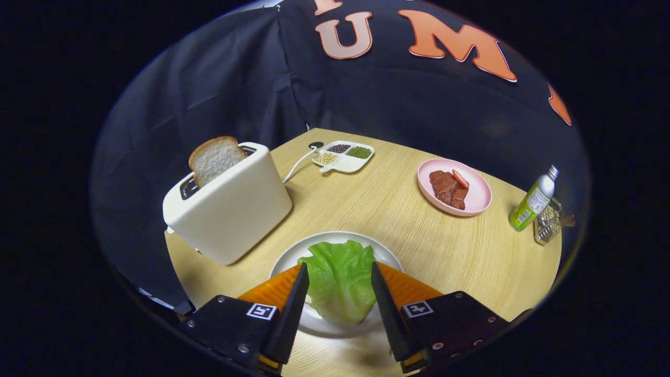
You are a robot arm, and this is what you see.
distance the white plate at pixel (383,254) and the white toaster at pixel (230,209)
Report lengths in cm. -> 24.3 centimeters
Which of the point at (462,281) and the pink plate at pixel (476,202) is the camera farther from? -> the pink plate at pixel (476,202)
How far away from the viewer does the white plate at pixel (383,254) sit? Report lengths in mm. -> 241 millimeters
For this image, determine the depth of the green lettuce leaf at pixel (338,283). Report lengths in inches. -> 8.3 inches
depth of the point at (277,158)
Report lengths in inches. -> 21.7 inches
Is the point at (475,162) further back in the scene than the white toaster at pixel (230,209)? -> yep
